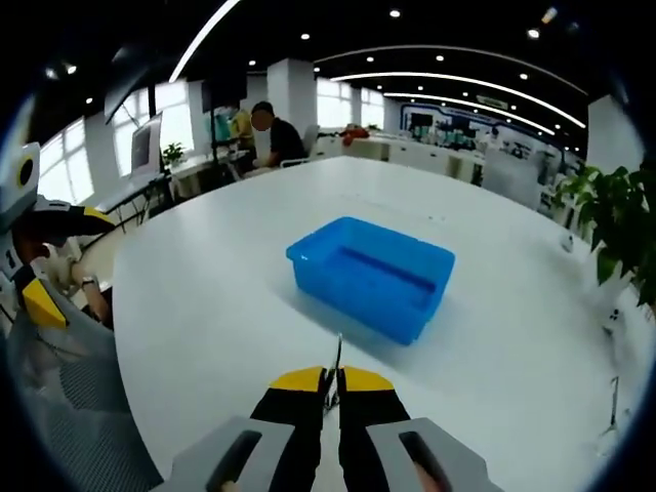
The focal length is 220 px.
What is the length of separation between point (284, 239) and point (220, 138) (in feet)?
5.273

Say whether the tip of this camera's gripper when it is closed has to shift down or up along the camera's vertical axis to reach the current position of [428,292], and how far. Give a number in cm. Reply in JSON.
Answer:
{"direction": "up", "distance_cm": 2.3}

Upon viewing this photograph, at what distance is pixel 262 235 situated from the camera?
1.238 ft

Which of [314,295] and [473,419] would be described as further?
[314,295]

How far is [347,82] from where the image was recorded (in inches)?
174.20

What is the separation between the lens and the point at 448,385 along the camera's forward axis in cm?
15.2

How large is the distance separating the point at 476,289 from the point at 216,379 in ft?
1.084

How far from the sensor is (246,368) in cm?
17.4

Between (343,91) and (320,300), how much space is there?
20.511ft

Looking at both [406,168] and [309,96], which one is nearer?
[406,168]

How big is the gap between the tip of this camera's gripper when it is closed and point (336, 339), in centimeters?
8.0

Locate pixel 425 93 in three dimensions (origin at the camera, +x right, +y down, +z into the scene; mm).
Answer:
(2595, -4580, 4145)

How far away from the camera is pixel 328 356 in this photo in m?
0.189

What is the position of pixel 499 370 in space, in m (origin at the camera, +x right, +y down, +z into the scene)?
(0.175, 0.113, 0.152)

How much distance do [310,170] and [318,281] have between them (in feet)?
2.287

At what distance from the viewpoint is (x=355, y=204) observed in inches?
19.23

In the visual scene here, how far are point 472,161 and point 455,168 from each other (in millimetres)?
365

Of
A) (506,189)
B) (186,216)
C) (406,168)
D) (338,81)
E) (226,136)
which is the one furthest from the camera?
(338,81)

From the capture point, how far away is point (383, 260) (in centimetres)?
29.2

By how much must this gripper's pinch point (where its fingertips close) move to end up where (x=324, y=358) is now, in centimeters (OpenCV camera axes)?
(-1.0, 2.7, 6.1)

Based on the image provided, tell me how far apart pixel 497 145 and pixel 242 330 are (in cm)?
550.5

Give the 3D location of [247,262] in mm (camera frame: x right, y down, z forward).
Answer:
(-125, 2, 310)

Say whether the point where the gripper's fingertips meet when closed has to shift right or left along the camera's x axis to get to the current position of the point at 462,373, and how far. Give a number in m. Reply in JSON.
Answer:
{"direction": "right", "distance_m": 0.123}

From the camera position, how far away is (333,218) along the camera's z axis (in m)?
0.427

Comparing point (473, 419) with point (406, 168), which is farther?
point (406, 168)

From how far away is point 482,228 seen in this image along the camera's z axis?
40.7 centimetres

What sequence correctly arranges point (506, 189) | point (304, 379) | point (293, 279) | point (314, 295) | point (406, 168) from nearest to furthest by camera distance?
point (304, 379) < point (314, 295) < point (293, 279) < point (406, 168) < point (506, 189)
